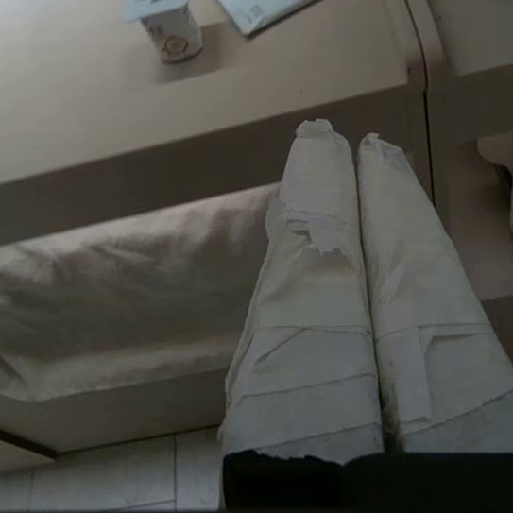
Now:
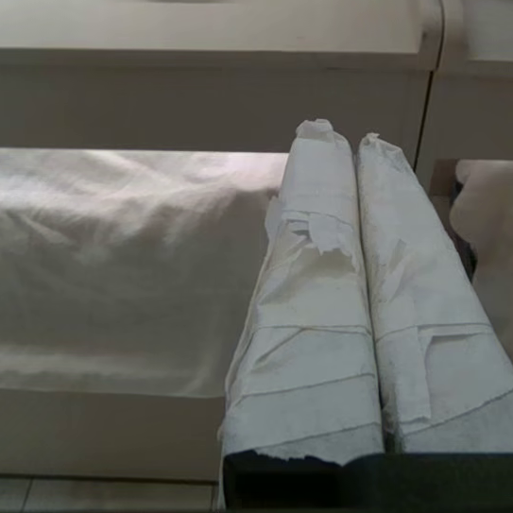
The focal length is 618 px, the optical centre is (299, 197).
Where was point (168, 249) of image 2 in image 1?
[235, 246]
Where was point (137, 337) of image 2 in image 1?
[229, 319]
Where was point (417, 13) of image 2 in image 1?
[397, 45]
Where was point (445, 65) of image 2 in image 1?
[434, 86]
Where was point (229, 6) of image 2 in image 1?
[231, 71]
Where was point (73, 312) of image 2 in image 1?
[170, 311]
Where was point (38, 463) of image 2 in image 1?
[177, 424]
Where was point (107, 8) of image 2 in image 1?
[131, 102]
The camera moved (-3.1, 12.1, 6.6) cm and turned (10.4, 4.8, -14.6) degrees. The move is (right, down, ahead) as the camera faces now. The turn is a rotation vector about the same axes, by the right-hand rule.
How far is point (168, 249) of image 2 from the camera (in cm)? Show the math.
In image 1: (235, 246)
Lens distortion: small
Without the rotation = (235, 246) rotated by (-10.4, -4.8, 14.6) degrees = (154, 337)
Parallax in y = 337 - 249 = 88 px
Pixels from centre = 337 - 197 = 140 px
Depth = (focal length · move down - pixels from centre · move ahead) / parallax = (618 · 12.1 - 140 · 6.6) / 88 = (7477.8 - 924) / 88 = 6553.8 / 88 = 74.5 cm
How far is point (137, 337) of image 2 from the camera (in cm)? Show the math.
In image 1: (229, 319)
Lens distortion: small
Without the rotation = (229, 319) rotated by (-10.4, -4.8, 14.6) degrees = (126, 412)
Parallax in y = 412 - 337 = 75 px
Pixels from centre = 412 - 197 = 215 px
Depth = (focal length · move down - pixels from centre · move ahead) / parallax = (618 · 12.1 - 215 · 6.6) / 75 = (7477.8 - 1419) / 75 = 6058.8 / 75 = 80.8 cm
